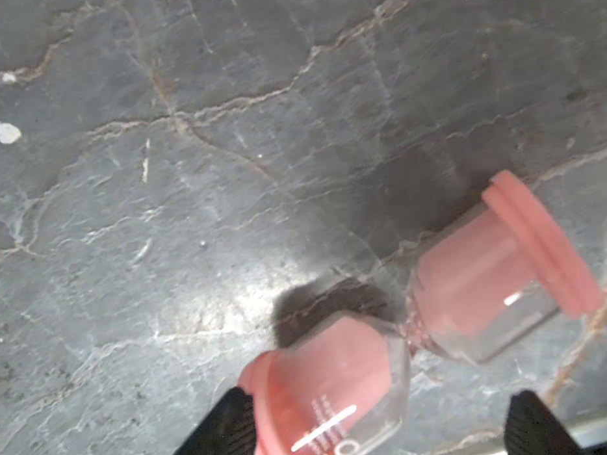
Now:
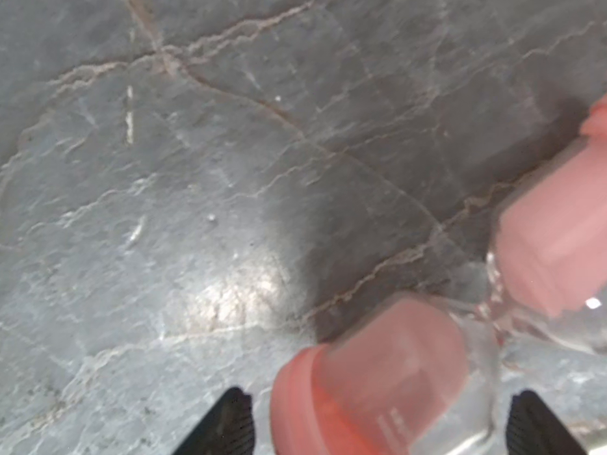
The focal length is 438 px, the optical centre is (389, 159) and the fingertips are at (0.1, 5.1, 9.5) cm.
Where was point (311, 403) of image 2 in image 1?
[266, 397]
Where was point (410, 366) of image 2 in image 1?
[344, 371]
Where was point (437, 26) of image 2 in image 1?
[383, 111]
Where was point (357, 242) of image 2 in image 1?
[315, 269]
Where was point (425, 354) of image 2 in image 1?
[356, 362]
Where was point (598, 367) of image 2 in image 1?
[503, 383]
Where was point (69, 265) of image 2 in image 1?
[88, 273]
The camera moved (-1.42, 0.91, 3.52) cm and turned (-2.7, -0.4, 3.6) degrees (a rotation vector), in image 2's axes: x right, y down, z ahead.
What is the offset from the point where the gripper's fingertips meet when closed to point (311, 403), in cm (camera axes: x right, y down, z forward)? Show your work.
Match in image 1: (266, 397)
Lens distortion: small, but non-square pixels can throw off triangulation
Estimated depth ≈ 8.9 cm
Right of the camera ≈ -1.6 cm
Down from the camera ≈ 4.7 cm
Offset = (right, down, depth) - fingertips = (-1.6, 4.7, 8.9) - (0.1, 5.1, 9.5) = (-1.7, -0.4, -0.6) cm
Would closing now pinch that exact spot? yes
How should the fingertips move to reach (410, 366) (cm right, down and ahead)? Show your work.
Match in image 1: (344, 371)
Lens distortion: small
With the camera's turn undone = (344, 371) rotated by (2.7, 0.4, -3.6) degrees = (360, 348)
Parallax in x = 360 - 410 = -50 px
Pixels from centre = 360 - 389 = -29 px
Depth = (focal length · move right - pixels from centre · move ahead) / parallax = (438 · (-1.42) - (-29) · 3.52) / (-50) = (-621.96 - (-102.08)) / (-50) = -519.88 / (-50) = 10.4 cm
Right of the camera ≈ 0.5 cm
Down from the camera ≈ 4.6 cm
Offset = (right, down, depth) - fingertips = (0.5, 4.6, 10.4) - (0.1, 5.1, 9.5) = (0.4, -0.5, 0.9) cm
Would closing now pinch that exact spot? maybe
